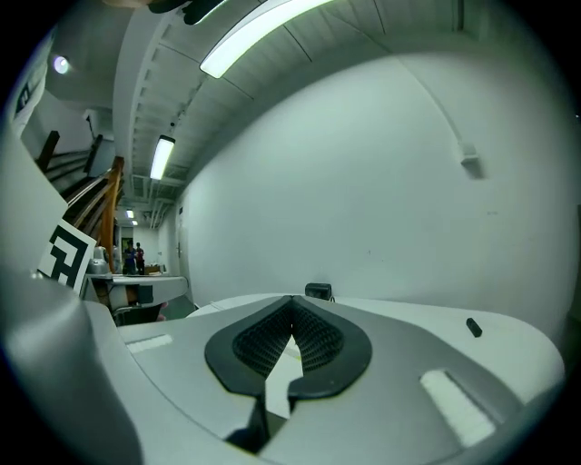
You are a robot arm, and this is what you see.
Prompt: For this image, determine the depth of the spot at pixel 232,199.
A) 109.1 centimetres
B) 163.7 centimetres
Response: A

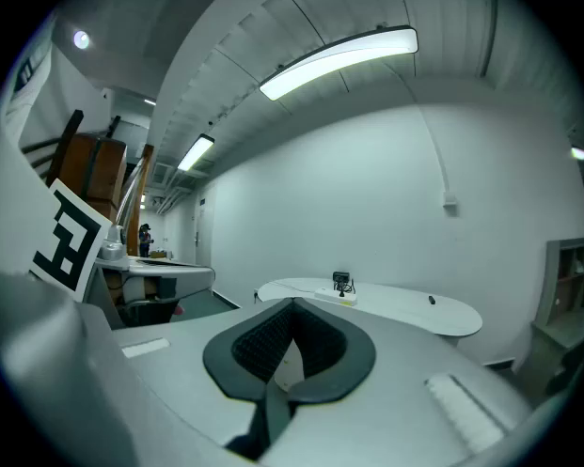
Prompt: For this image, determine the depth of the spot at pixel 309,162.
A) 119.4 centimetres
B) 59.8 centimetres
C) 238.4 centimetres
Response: A

